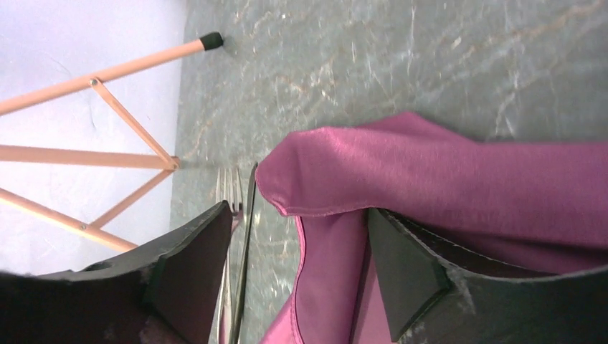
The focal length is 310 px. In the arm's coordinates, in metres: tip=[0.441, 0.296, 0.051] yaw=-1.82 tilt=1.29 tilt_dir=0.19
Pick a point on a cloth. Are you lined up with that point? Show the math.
Cloth: pixel (513, 196)
Where the gripper would land, going straight down: (323, 208)
Error right in the image ≈ 0.079 m
Error up in the image ≈ 0.001 m
Image right, in the arm's axes = (cos(yaw), sin(yaw)) = (cos(-1.82), sin(-1.82)) = (-0.247, -0.969)
Image up, in the arm's axes = (-sin(yaw), cos(yaw)) = (0.969, -0.247)
Move = error right × image right + error up × image up = 0.079 × (-0.247, -0.969) + 0.001 × (0.969, -0.247) = (-0.019, -0.077) m
New position = tip + move = (0.441, 0.296) + (-0.019, -0.077) = (0.422, 0.219) m
Distance to move = √((-0.019)² + (-0.077)²) = 0.079 m
Lined up (within 0.02 m)? 0.079 ≥ 0.02, so no
